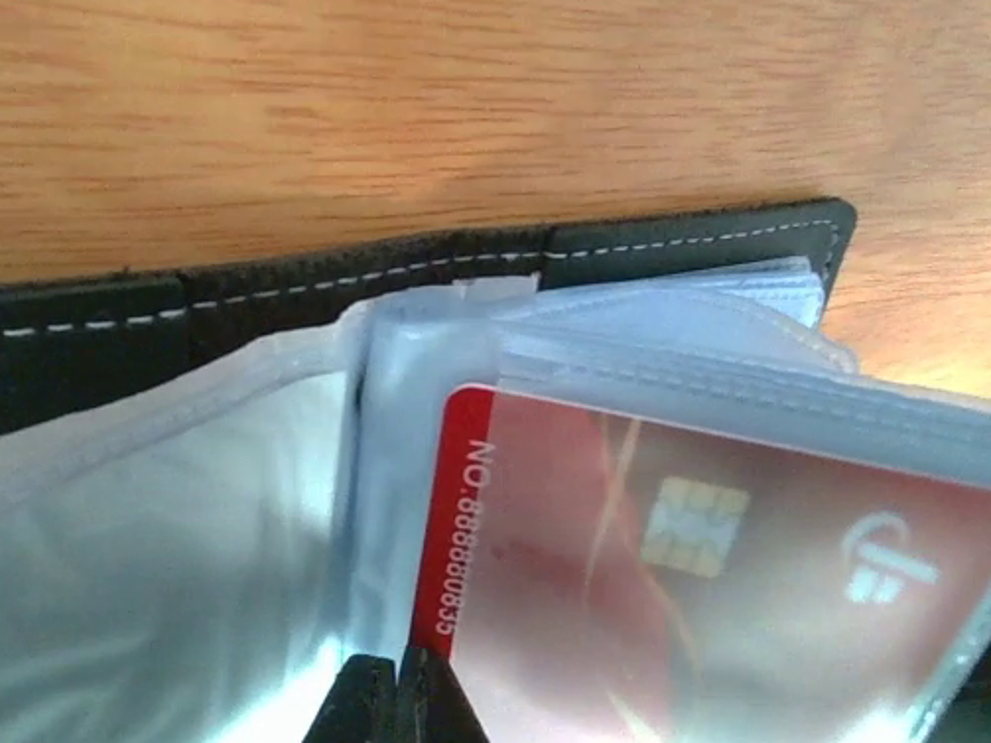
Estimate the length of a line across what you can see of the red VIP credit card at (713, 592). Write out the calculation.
True span ≈ 5.5 cm
Opposite edges: (426, 534), (951, 641)
Apparent span = √((951 − 426)² + (641 − 534)²) = 536 px
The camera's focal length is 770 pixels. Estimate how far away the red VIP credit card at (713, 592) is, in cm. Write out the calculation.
Distance from the camera = focal length × true span / apparent span = 770 × 5.5 / 536 = 7.9 cm
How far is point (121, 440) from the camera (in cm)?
7.3
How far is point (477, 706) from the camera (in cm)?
9.8
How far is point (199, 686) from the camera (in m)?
0.09
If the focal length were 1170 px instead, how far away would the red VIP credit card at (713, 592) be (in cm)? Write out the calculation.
Distance from the camera = focal length × true span / apparent span = 1170 × 5.5 / 536 = 12.0 cm
